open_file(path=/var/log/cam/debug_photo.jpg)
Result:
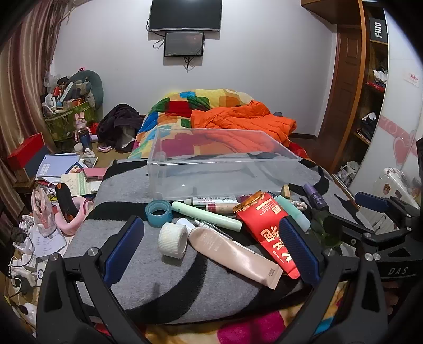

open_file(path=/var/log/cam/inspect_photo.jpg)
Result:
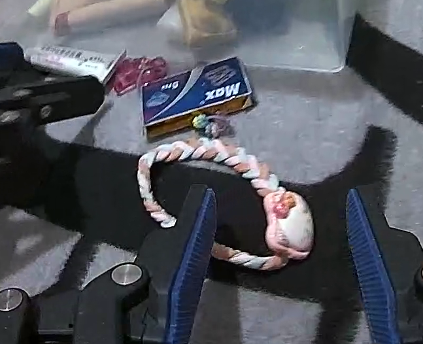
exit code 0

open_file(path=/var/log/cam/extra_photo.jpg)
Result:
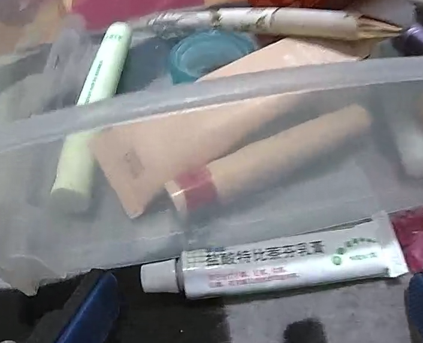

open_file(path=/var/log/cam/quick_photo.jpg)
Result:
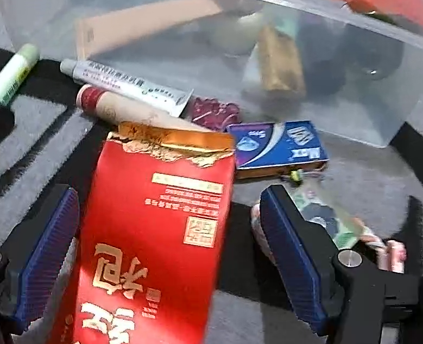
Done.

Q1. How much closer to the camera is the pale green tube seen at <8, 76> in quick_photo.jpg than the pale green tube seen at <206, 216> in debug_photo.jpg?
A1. 4.8 cm

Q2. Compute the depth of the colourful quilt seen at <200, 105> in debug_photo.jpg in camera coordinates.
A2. approximately 92.4 cm

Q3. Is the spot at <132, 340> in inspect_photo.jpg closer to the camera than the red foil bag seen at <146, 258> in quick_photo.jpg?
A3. yes

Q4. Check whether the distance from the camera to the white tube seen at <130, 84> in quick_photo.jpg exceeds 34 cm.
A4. no

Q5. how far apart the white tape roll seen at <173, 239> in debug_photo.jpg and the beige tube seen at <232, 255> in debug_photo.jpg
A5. approximately 6.9 cm

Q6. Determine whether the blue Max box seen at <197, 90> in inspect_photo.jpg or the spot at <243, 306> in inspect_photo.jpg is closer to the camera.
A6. the spot at <243, 306> in inspect_photo.jpg

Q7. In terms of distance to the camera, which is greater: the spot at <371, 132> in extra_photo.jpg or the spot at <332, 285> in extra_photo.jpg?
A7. the spot at <332, 285> in extra_photo.jpg

